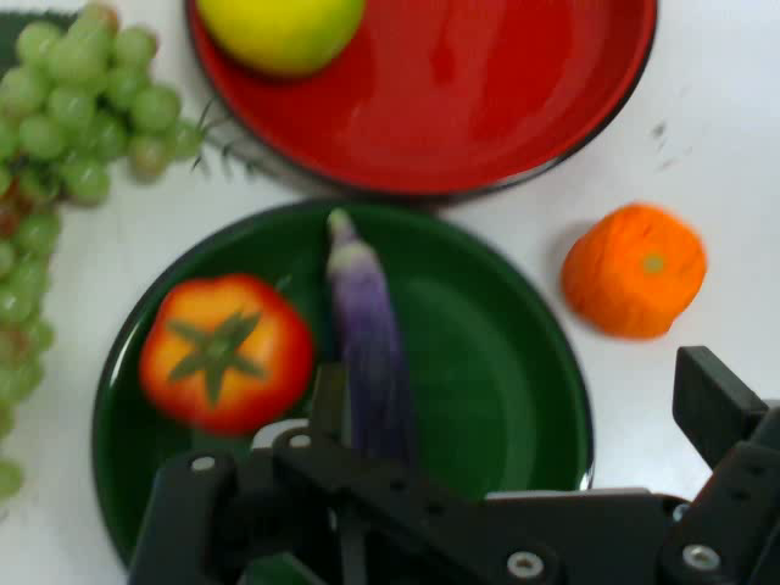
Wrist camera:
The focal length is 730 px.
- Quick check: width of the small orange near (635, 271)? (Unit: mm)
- 54 mm
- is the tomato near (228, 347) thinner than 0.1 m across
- yes
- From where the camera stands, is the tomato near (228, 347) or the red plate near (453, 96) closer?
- the tomato
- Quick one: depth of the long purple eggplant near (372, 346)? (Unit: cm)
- 32.2 cm
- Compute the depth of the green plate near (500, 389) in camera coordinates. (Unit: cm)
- 35.1 cm
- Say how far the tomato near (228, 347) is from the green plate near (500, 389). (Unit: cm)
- 13.0 cm
